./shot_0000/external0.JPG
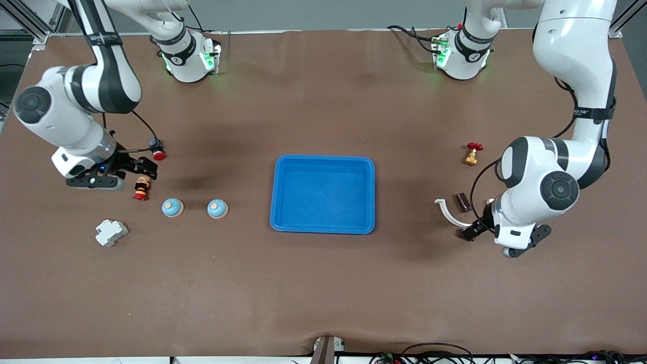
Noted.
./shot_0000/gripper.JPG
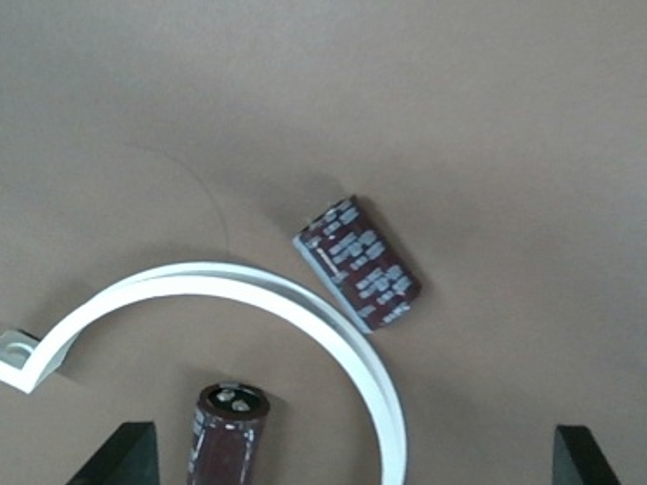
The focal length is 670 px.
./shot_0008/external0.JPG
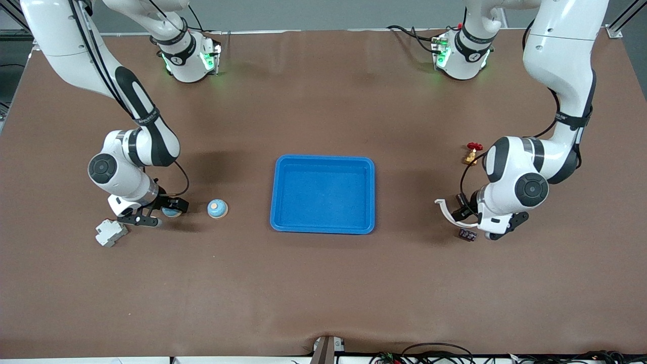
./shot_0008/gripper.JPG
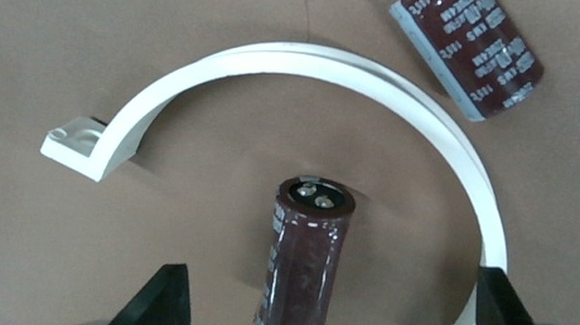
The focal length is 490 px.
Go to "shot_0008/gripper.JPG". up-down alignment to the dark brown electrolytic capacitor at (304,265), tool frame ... up: 5 mm
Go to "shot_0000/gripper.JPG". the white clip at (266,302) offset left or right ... left: 40 mm
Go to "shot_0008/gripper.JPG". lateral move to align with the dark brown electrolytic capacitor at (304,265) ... left: 11 mm
